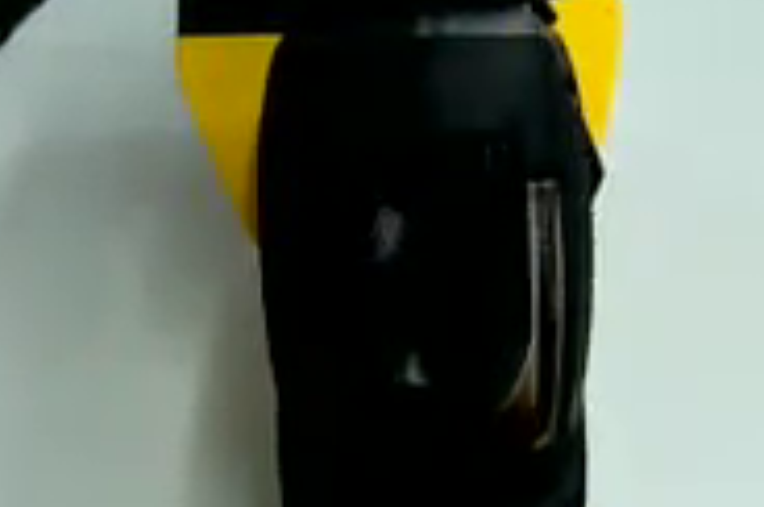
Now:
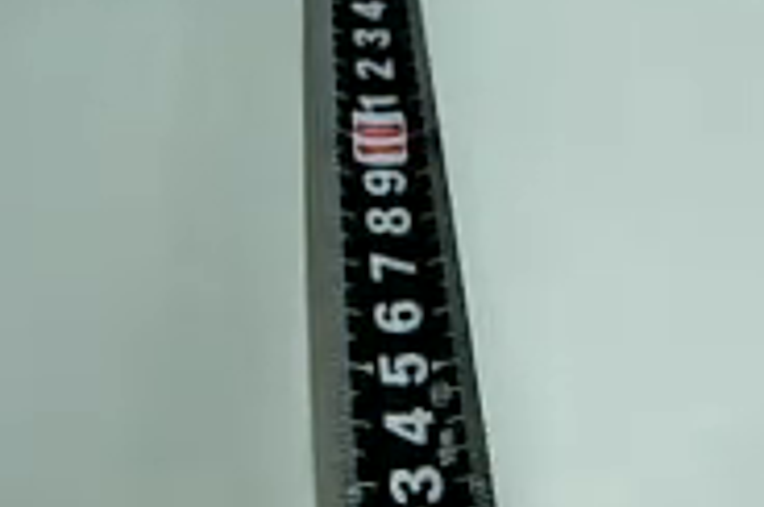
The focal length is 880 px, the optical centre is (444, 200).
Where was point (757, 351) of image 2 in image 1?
out of view
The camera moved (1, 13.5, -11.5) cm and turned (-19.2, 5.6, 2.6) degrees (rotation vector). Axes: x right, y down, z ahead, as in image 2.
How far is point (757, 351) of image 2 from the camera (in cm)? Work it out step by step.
Same point in image 1: out of view, so can't triangulate
Estimated depth ≈ 15.7 cm
